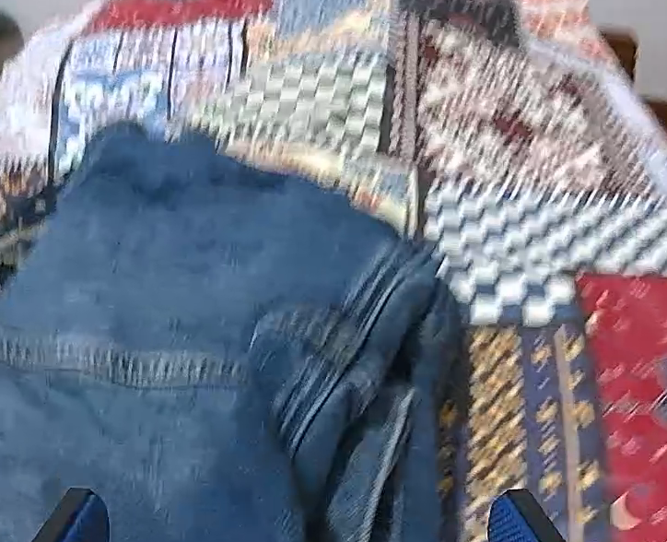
Operator: Range to the point at (343, 221)?
Robot: ~24.5 centimetres
Operator: Looking at this photo, what's the depth of the point at (109, 288)?
Robot: ~24.6 centimetres
Operator: Distance of the point at (287, 502) from camera < 30 centimetres?
Robot: Yes
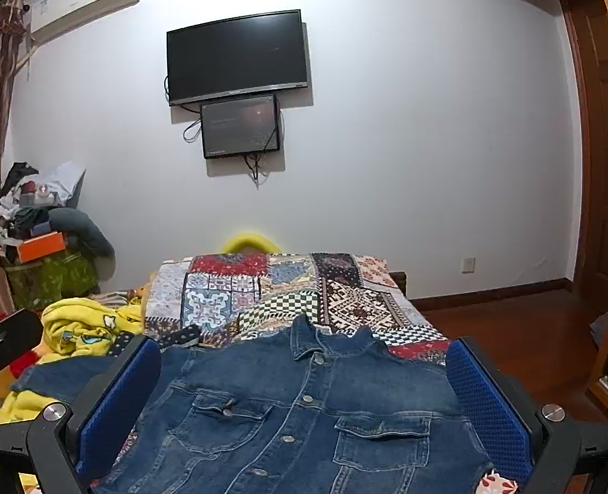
Operator: Range to the point at (102, 117)?
Robot: ~161.8 centimetres
Operator: Looking at this photo, what's the depth of the point at (346, 487)?
Robot: ~27.3 centimetres
Operator: Distance of the point at (350, 91) from camera < 90 centimetres?
Robot: No
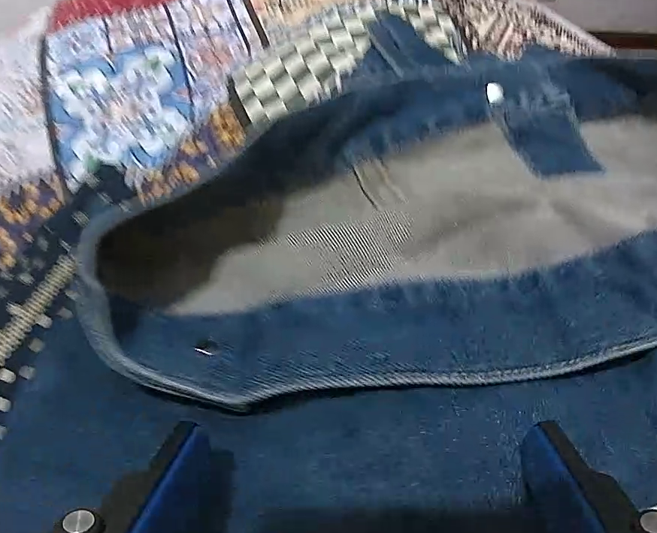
Operator: Range to the point at (331, 46)?
Robot: ~32.3 centimetres
Operator: Looking at this photo, what's the depth of the point at (41, 50)?
Robot: ~36.1 centimetres
Operator: Distance of the point at (103, 197) from camera < 22 centimetres?
Robot: No
